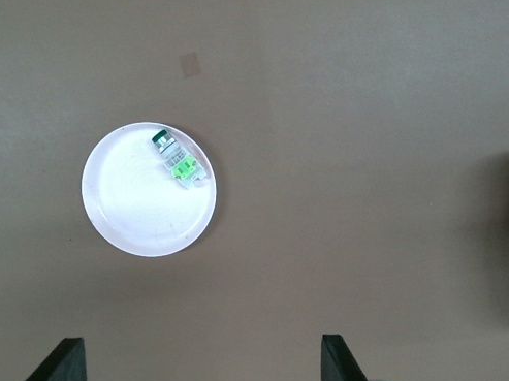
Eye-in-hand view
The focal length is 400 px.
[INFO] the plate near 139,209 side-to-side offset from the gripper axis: Left: 11.9 cm.
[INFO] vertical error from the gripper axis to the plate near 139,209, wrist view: Up: 0.5 cm.
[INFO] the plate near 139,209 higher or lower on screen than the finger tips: Higher.
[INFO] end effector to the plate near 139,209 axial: 40.1 cm.
